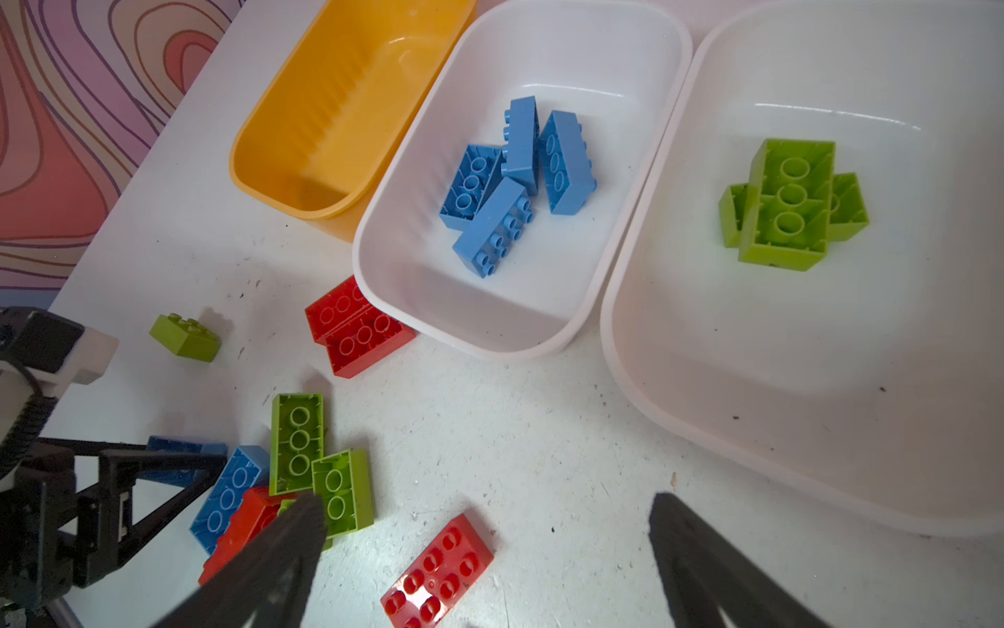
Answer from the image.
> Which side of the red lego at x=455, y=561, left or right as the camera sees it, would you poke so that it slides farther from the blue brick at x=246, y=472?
left
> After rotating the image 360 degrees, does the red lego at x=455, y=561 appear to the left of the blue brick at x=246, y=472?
no
